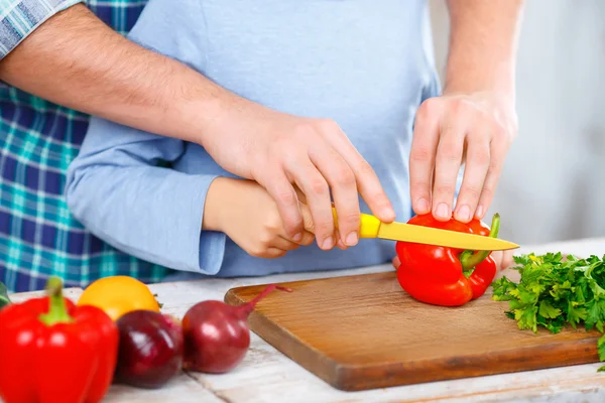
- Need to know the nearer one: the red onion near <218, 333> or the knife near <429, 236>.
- Should be the red onion.
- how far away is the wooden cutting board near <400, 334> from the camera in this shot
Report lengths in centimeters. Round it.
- 98 centimetres or so.
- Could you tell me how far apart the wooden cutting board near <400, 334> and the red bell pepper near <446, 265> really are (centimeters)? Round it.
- They're about 13 centimetres apart.
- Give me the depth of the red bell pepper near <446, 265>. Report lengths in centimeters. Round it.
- I'd say 109 centimetres.
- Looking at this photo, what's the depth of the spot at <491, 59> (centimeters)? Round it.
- That's 127 centimetres.
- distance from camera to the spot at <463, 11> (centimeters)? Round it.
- I'd say 133 centimetres.
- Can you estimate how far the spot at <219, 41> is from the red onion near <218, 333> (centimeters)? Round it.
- Close to 37 centimetres.
